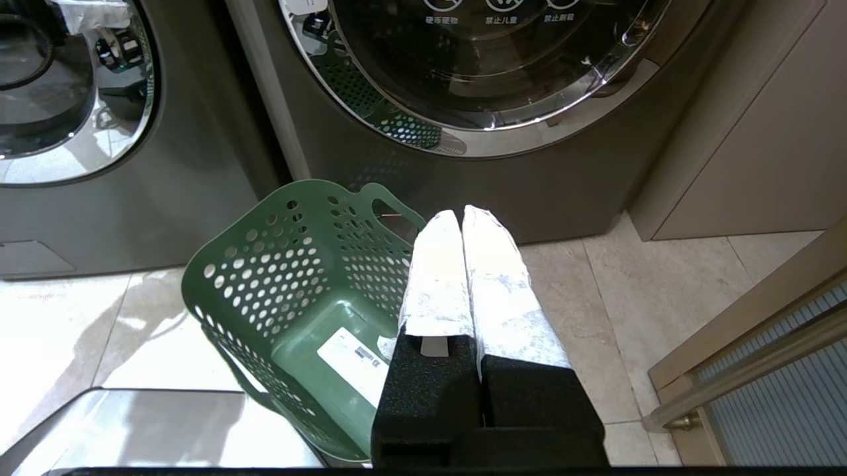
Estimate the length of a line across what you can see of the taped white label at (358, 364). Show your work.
Actual size ≈ 6.8 cm
Edge pixels: (345, 380), (371, 351)
Apparent size = √((371 − 345)² + (380 − 351)²) = 39 px
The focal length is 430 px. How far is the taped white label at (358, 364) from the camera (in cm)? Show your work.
Depth = focal length × actual size ÷ apparent size = 430 × 6.8 ÷ 39 = 75.0 cm
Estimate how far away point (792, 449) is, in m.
0.49
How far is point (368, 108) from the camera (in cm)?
59.8
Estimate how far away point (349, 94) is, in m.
0.58
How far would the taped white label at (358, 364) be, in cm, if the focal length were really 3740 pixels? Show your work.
Depth = focal length × actual size ÷ apparent size = 3740 × 6.8 ÷ 39 = 652.1 cm
